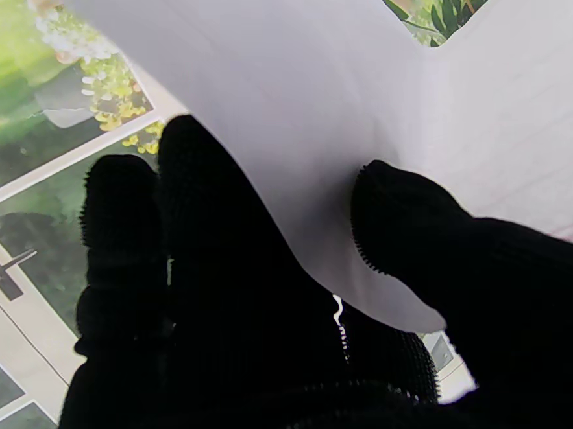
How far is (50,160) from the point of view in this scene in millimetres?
354

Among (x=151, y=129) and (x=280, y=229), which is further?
(x=151, y=129)

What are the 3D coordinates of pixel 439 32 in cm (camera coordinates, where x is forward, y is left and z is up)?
(54.5, -23.2, 27.8)

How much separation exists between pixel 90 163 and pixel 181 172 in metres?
0.349

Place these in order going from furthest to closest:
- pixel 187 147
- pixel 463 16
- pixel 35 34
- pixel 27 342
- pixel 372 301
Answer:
1. pixel 463 16
2. pixel 27 342
3. pixel 35 34
4. pixel 372 301
5. pixel 187 147

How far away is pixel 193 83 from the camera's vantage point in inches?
3.35

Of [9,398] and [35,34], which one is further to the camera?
[9,398]

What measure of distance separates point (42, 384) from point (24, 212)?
0.213 m

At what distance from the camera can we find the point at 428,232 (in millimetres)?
74

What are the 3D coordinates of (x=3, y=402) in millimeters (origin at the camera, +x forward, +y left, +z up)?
(398, 330, -220)

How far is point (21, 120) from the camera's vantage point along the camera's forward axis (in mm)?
338

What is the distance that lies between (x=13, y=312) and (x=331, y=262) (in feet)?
1.421

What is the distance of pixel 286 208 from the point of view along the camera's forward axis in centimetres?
8.9

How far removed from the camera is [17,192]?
0.350 m

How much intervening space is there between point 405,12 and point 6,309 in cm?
63.5

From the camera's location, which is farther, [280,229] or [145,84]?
[145,84]

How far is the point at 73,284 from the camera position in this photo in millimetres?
391

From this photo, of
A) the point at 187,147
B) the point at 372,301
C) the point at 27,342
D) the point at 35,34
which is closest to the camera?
the point at 187,147

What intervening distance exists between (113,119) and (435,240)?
1.269 ft

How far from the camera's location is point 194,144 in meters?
0.081

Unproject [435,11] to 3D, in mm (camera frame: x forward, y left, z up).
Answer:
(541, -224, 308)

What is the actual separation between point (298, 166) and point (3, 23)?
0.396 metres

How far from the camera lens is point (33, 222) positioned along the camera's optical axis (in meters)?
0.362
